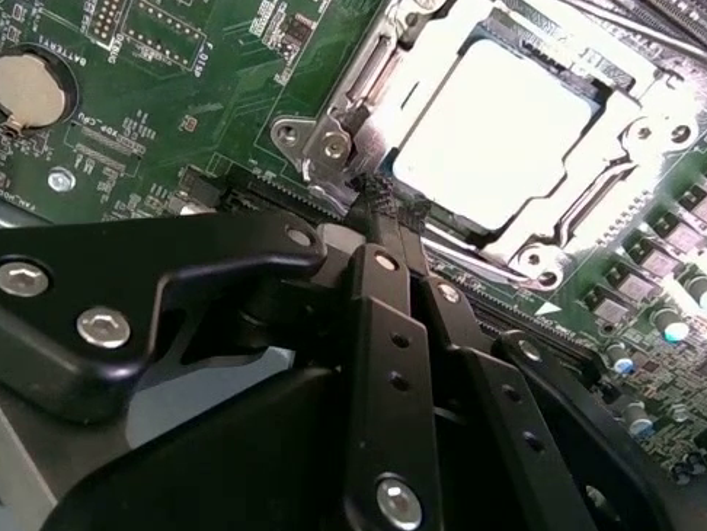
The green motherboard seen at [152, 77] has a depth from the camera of fifteen centimetres.
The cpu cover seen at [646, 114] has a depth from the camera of fifteen centimetres.
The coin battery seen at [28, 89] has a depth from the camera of fifteen centimetres.
